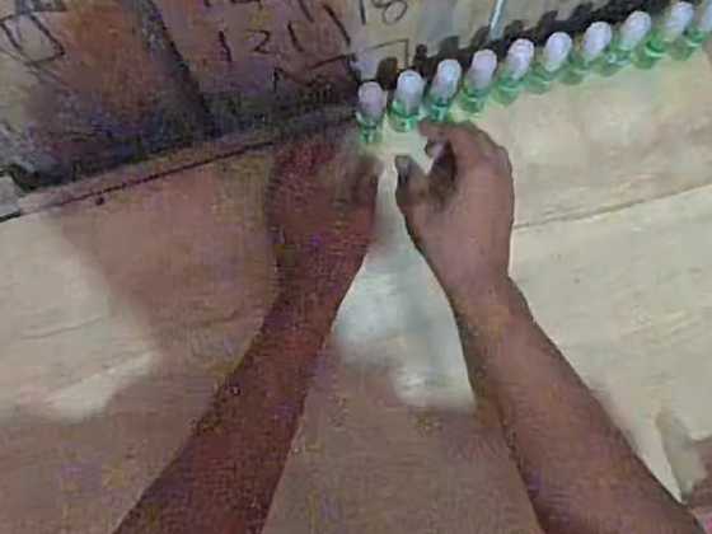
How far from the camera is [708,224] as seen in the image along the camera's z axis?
0.608 meters

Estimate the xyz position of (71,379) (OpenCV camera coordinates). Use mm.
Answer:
(-224, 89, 591)

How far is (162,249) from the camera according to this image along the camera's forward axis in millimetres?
608

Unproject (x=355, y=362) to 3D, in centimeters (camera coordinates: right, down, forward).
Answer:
(-0.1, 7.7, 60.0)

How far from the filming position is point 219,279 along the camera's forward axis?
597 mm

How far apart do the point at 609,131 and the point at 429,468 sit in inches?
12.44

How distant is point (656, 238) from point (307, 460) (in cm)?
33.3

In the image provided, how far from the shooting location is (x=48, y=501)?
1.862 ft

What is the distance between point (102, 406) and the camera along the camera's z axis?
1.924 feet

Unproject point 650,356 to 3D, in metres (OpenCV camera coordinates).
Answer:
(0.232, 0.071, 0.591)

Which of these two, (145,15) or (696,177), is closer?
(145,15)

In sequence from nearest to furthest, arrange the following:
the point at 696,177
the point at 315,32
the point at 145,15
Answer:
the point at 145,15 → the point at 315,32 → the point at 696,177

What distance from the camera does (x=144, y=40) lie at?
52.7 cm

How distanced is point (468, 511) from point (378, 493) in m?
0.073

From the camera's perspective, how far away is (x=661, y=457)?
576 mm

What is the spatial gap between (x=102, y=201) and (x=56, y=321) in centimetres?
10.3

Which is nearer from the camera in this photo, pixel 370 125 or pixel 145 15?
pixel 145 15

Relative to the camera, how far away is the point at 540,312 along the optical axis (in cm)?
59.6

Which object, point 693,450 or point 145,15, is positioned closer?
point 145,15

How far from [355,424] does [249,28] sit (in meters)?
0.312

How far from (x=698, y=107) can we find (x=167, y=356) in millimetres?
481

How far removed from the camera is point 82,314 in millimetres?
603

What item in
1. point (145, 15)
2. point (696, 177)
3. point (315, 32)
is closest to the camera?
point (145, 15)
